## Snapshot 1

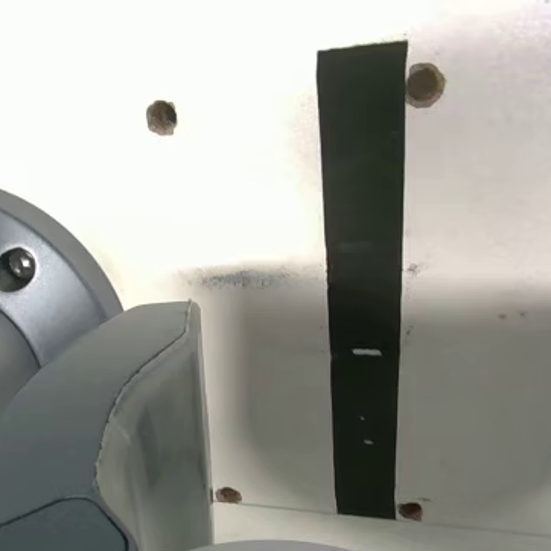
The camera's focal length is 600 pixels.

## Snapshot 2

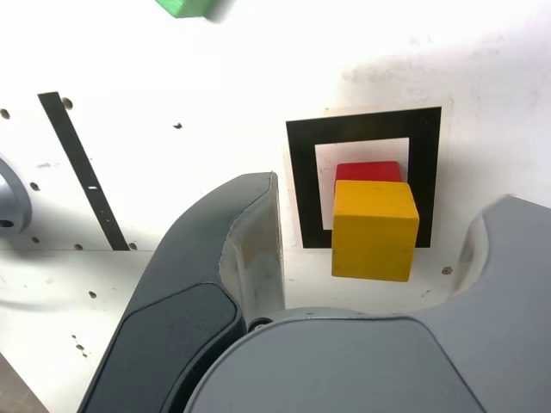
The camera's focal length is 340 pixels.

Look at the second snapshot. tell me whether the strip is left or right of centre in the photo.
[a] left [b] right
[a]
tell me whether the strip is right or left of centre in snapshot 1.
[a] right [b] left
[a]
